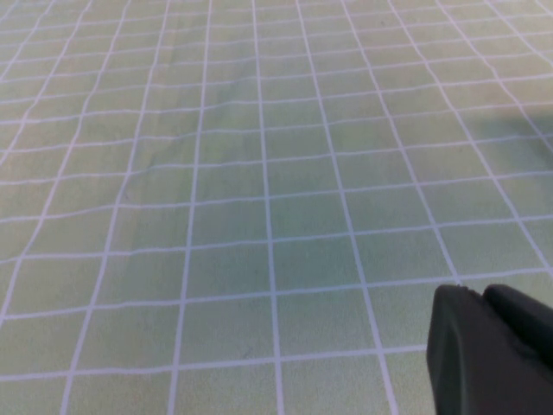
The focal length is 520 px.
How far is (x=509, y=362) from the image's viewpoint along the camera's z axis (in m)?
0.08

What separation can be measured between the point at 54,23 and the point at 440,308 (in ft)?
2.09

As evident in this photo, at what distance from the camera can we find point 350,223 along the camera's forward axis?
1.143 feet

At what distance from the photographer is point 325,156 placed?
40.8 cm

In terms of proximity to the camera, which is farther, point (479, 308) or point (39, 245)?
point (39, 245)

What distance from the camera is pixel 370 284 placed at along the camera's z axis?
0.31 meters

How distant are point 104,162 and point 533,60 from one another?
0.41 metres

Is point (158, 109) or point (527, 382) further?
point (158, 109)

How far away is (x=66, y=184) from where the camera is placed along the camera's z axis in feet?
1.29

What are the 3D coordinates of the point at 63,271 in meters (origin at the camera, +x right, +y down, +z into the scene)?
(-0.132, 0.036, 0.330)

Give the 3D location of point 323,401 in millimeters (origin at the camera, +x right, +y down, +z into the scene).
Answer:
(25, 91, 256)

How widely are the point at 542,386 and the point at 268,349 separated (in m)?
0.21

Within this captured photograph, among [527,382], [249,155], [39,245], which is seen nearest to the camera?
[527,382]

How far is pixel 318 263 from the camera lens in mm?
324

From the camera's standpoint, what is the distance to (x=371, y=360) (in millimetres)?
271

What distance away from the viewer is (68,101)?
48.4 centimetres

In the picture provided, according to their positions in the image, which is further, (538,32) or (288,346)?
(538,32)

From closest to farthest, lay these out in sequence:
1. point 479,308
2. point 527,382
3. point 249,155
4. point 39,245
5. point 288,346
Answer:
point 527,382
point 479,308
point 288,346
point 39,245
point 249,155

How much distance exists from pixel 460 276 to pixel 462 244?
28 mm

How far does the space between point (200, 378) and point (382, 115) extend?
278 millimetres

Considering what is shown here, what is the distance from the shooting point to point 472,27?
1.875 feet

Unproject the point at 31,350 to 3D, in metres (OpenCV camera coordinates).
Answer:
(-0.133, 0.075, 0.289)

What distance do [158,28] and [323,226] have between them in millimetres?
380
